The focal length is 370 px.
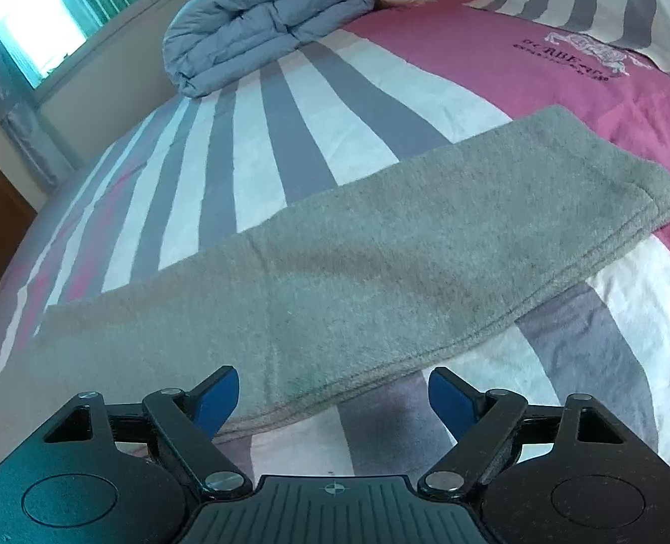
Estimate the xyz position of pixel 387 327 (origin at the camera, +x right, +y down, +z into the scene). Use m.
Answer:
(0.031, 0.033, 0.221)

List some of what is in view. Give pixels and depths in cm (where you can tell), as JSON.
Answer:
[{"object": "folded blue-grey duvet", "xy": [260, 11], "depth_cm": 74.3}, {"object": "bed", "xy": [284, 126], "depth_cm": 47.8}, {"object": "grey pants", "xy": [360, 277], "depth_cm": 25.5}, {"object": "striped pillow", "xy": [637, 1]}]

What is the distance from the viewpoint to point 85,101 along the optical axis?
134.0cm

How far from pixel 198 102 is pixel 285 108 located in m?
0.436

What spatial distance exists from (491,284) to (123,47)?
5.949 ft

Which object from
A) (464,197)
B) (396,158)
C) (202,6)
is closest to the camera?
(464,197)

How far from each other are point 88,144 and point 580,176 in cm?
194.1

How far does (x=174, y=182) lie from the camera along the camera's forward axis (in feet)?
1.730

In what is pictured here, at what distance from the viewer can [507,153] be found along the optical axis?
26.2cm

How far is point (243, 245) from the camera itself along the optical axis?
33.5 centimetres

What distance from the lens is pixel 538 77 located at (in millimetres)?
332

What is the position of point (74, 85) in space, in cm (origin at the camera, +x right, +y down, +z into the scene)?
(-122.4, -89.2, 127.8)

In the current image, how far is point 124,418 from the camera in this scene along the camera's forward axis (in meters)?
0.077

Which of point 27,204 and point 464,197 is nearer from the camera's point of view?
point 464,197

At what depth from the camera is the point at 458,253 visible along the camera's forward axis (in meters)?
0.226

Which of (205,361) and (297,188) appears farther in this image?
(297,188)

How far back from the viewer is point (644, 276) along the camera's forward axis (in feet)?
0.528
